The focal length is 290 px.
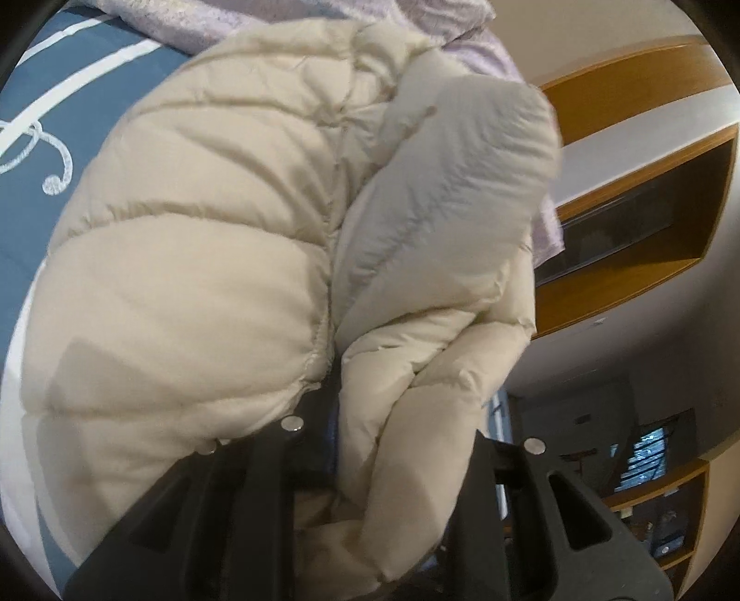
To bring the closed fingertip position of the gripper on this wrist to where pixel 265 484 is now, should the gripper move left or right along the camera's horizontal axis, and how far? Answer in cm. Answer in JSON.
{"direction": "left", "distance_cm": 2.4}

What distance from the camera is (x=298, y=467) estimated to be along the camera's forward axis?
2.53 inches

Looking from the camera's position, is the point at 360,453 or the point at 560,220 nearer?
the point at 360,453

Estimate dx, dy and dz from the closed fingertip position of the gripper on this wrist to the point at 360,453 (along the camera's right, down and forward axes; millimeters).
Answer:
(-2, 5, -63)

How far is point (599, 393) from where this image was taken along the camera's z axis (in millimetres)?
3032

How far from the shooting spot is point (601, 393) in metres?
2.973

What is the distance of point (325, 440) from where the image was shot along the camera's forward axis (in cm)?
7.2

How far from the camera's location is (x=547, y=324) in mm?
1401

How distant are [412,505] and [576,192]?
0.822m

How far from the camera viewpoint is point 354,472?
0.217ft

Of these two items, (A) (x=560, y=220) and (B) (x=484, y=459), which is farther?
(A) (x=560, y=220)

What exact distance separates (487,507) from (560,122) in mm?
663

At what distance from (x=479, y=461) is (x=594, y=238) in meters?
1.607

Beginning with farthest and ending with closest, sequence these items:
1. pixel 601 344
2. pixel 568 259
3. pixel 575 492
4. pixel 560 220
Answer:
pixel 601 344 > pixel 568 259 > pixel 560 220 > pixel 575 492

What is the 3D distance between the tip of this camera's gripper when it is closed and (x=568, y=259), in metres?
1.622

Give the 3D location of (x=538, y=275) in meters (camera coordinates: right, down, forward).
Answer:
(0.977, -0.150, 1.425)

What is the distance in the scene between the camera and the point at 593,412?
3.020 metres

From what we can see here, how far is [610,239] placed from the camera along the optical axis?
1.100 m

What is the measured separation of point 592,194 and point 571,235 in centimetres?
69.7

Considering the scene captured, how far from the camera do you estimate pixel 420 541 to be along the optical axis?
0.043 metres

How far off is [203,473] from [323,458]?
0.108 ft

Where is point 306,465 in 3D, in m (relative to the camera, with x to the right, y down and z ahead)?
(-0.016, 0.043, 0.065)

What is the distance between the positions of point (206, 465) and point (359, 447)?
0.137 ft

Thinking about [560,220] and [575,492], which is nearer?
[575,492]

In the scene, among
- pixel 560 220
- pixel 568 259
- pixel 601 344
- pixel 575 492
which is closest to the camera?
pixel 575 492

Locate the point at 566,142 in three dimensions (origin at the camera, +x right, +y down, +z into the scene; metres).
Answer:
(0.438, -0.352, 0.441)

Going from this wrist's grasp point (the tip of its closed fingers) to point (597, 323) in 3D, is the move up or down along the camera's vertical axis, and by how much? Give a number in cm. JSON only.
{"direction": "down", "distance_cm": 9.9}
